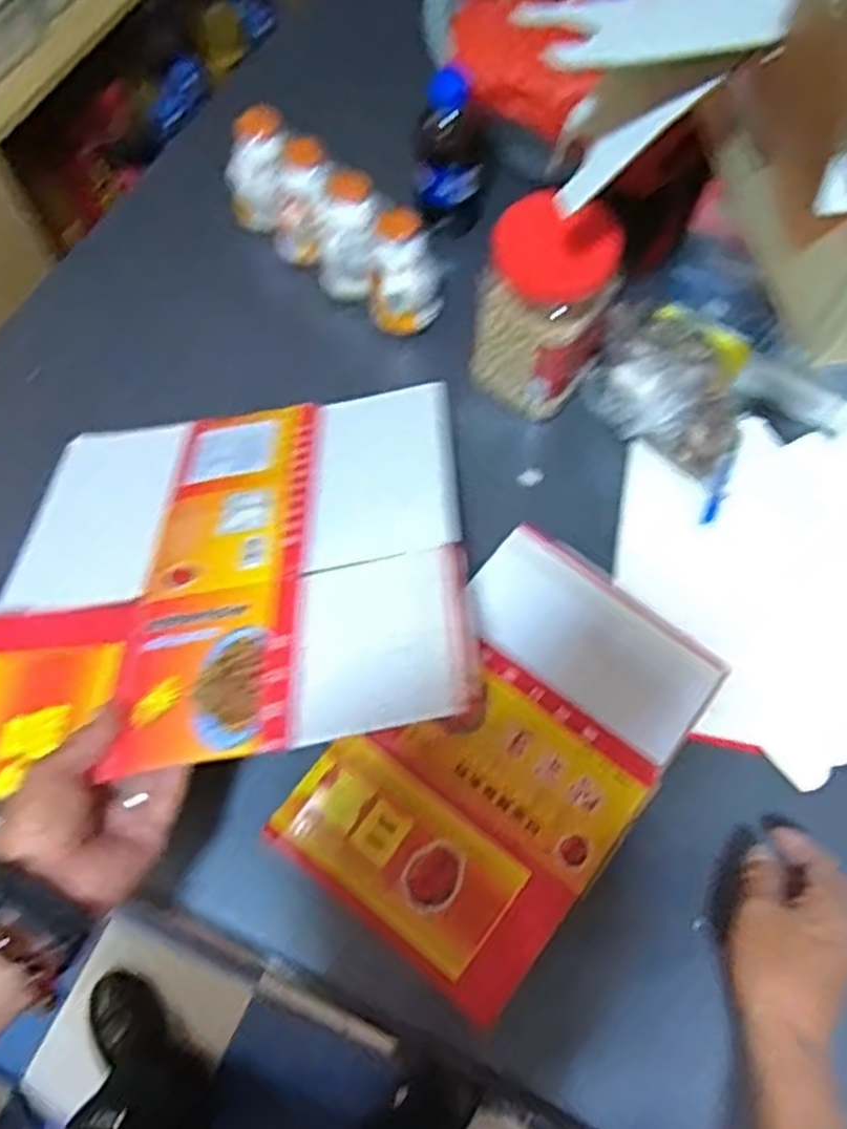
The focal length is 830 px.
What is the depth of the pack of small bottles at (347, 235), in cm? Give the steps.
Edges: (229, 150), (442, 308)
Physical size ≈ 23.9 cm
Apparent size = √((442 - 229)² + (308 - 150)²) = 265 px
Distance from the camera = focal length × physical size / apparent size = 830 × 23.9 / 265 = 74.9 cm
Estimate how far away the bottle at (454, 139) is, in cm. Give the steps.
Edges: (453, 62), (453, 234)
Physical size ≈ 15.8 cm
Apparent size = 234 - 62 = 172 px
Distance from the camera = focal length × physical size / apparent size = 830 × 15.8 / 172 = 76.2 cm
